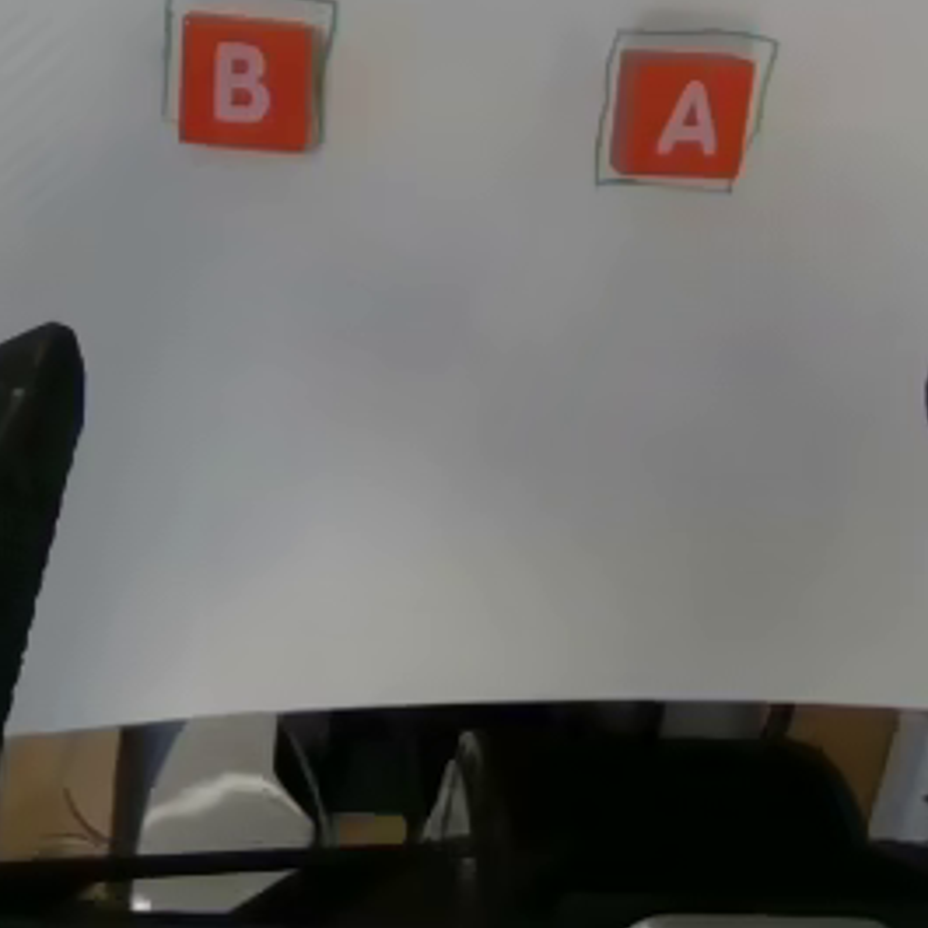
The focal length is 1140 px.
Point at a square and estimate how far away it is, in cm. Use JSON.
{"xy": [246, 57], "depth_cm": 26.1}
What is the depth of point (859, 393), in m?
0.33
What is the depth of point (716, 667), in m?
0.36
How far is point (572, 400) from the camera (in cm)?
31.9
